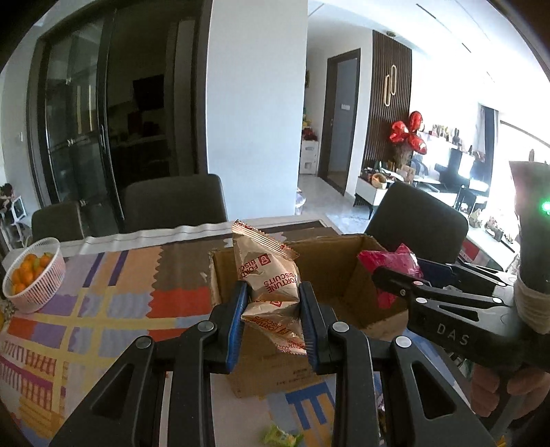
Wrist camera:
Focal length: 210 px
(1) Depth to the point at (379, 285), please. No need to be exact.
Solution: Estimated at 15 cm.
(2) Who's farther from the camera here, the point at (283, 371) or the point at (312, 325)?
Solution: The point at (283, 371).
(3) Which is nearer to the camera, would you say: the point at (345, 259) or the point at (287, 70)?
Solution: The point at (345, 259).
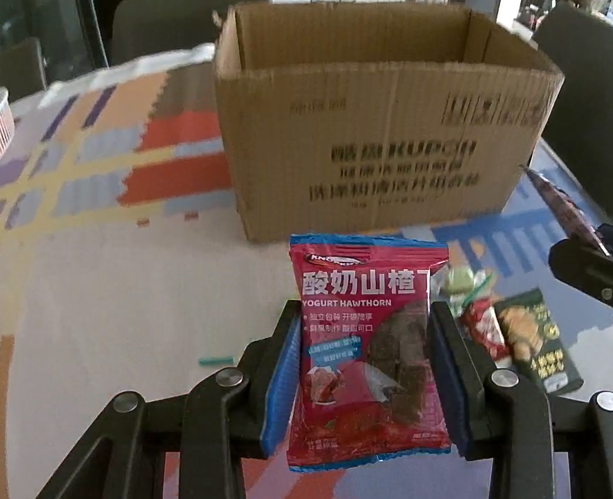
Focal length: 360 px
(4) Depth to the point at (356, 397), please. No need to be exact.
Solution: Estimated at 10 cm.
(5) Who's farther from the camera here, the point at (343, 496) or the point at (114, 97)?
Solution: The point at (114, 97).
(6) Which is nearer to the camera, would you say: the point at (485, 108) or the point at (511, 27)?
Solution: The point at (485, 108).
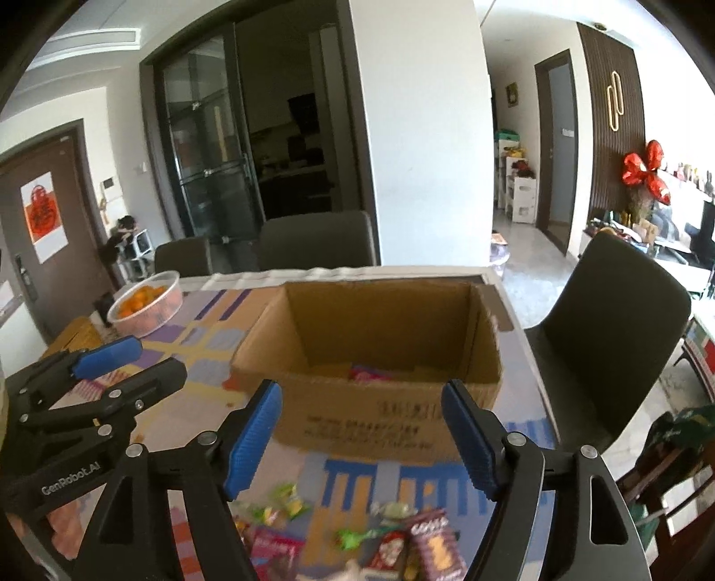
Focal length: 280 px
(7) Depth to the point at (477, 435), please. No need to be exact.
Solution: Estimated at 8 cm.
(8) Who's farther from the camera here, the point at (294, 78) or the point at (355, 76)?
Solution: The point at (294, 78).
(9) Which is nearer to the camera, would you say: the point at (185, 248) or the point at (177, 126)?
Solution: The point at (185, 248).
